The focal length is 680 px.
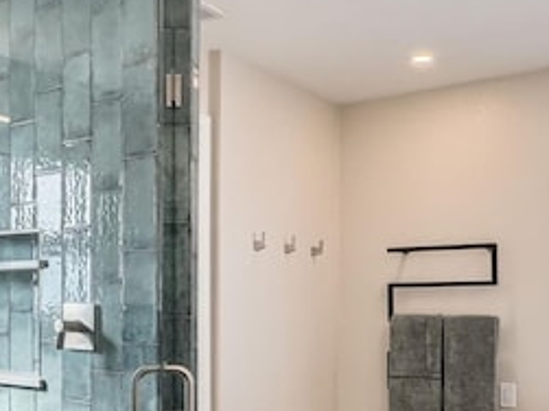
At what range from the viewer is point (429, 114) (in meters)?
3.94

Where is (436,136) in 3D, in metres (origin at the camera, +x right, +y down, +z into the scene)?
(0.90, -0.37, 3.90)

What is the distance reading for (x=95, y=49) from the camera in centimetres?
230

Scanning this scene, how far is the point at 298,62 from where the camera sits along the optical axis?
3513 millimetres

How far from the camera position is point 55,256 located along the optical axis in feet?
7.44

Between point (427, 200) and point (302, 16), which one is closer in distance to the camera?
point (302, 16)

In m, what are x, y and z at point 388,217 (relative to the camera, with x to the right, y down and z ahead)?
(0.66, 0.08, 4.00)

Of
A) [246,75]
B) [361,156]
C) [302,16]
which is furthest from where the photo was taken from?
[361,156]

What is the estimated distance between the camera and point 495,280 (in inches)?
142

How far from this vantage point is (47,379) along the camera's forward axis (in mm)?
2241

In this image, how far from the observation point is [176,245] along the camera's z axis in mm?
2211

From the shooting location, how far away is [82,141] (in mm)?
2279

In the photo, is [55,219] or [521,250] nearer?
[55,219]

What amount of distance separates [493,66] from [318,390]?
6.48 feet

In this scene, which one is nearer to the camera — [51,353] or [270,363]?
[51,353]

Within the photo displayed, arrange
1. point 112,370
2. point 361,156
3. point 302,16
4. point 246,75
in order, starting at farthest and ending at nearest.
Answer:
point 361,156 → point 246,75 → point 302,16 → point 112,370

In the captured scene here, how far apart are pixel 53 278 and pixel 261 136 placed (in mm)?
1570

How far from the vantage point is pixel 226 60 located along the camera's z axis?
3.38 metres

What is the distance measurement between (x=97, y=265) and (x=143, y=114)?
504mm

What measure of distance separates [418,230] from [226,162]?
1247 millimetres

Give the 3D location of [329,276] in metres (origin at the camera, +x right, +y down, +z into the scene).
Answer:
(0.32, 0.43, 4.05)

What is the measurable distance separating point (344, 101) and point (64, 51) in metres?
2.14

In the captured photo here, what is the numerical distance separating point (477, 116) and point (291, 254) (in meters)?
1.24
